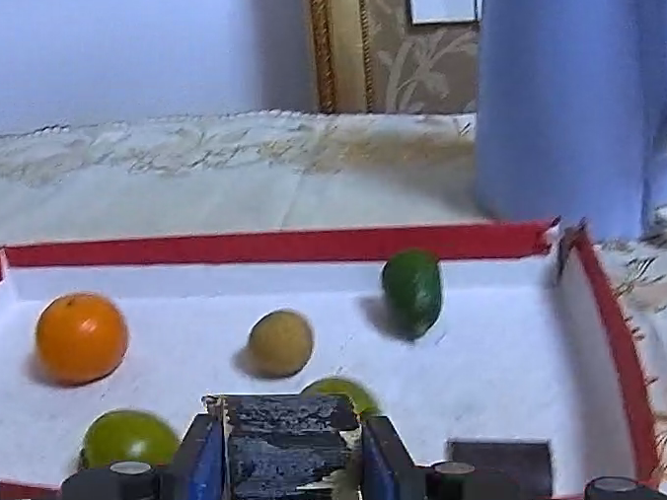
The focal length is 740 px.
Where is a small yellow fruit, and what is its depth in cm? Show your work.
Position in the image: (279, 340)
Edge pixels: (280, 310), (280, 377)
Apparent size = 377 - 310 = 67 px
Physical size ~ 3.0 cm
Depth = focal length * physical size / apparent size = 740 * 3.0 / 67 = 33.1 cm
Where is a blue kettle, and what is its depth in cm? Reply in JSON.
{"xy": [597, 100], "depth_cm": 39.1}
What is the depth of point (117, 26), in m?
1.027
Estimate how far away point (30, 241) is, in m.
0.510
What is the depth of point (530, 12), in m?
0.395
